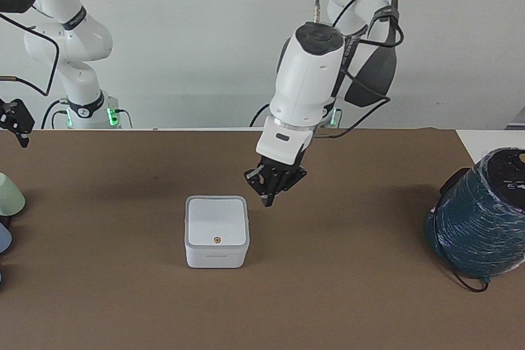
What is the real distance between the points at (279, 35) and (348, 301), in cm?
123.9
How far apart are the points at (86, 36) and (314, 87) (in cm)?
78.8
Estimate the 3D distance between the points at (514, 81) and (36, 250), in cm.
233.7
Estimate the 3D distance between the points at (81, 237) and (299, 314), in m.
0.58
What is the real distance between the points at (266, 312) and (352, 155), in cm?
58.8
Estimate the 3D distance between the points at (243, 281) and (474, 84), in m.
1.80
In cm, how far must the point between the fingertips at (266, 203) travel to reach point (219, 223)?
14.3
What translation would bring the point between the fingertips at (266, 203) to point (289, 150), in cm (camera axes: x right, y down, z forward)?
0.4, -8.1, -20.3
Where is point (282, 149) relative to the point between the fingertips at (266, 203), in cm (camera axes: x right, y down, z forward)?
-0.7, -8.4, -20.3
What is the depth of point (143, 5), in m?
1.54
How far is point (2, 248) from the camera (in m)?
0.95
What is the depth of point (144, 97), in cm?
191.8
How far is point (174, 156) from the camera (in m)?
1.17
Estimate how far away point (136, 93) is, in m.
1.90
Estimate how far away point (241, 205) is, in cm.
92.1
